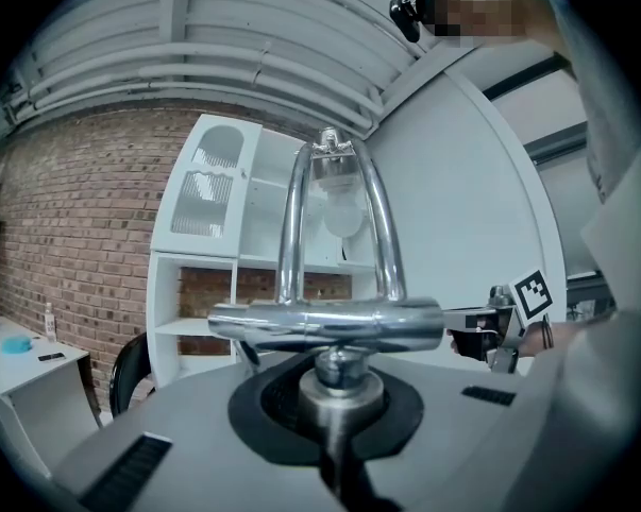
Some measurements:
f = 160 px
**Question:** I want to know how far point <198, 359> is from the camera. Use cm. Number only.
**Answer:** 54.3

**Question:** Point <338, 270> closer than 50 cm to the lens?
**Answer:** no

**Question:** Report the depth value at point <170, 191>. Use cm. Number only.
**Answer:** 40.2

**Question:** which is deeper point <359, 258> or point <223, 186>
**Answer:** point <359, 258>

